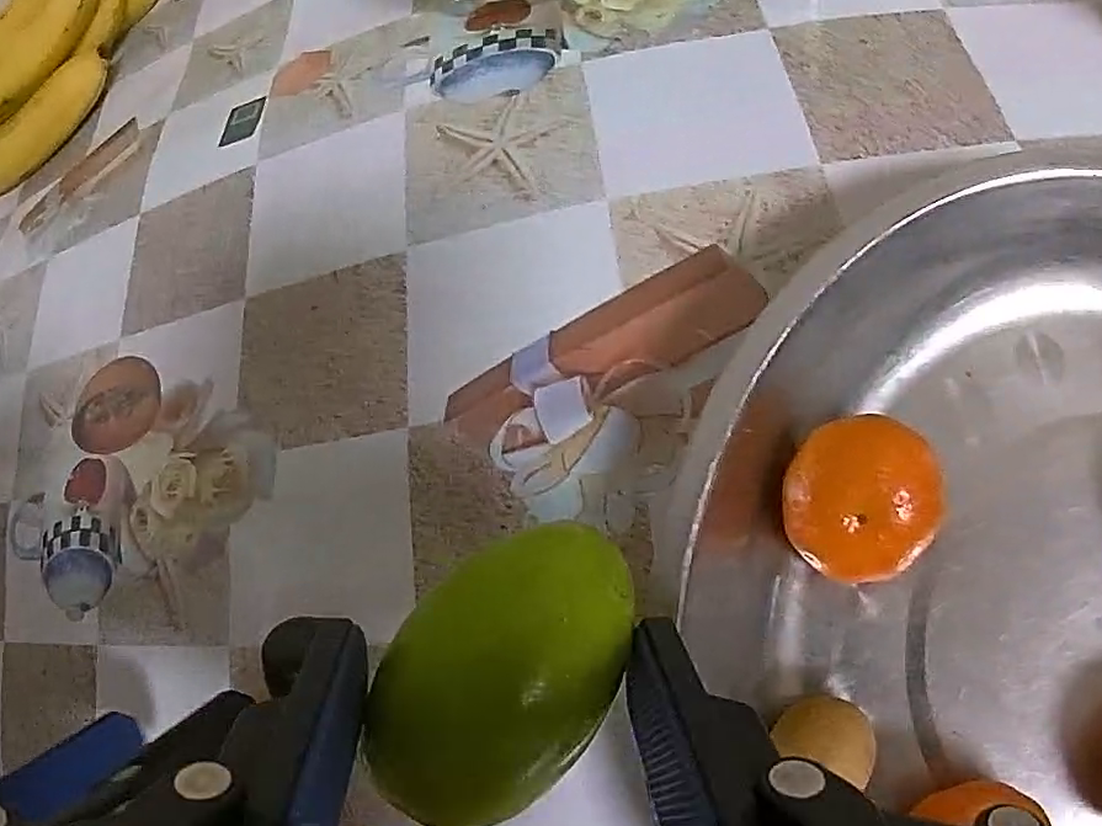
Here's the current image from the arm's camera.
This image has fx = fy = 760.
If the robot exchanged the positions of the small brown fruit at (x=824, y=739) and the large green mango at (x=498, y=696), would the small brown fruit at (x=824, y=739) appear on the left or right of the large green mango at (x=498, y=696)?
left
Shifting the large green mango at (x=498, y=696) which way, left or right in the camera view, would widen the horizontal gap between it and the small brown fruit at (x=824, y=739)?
left
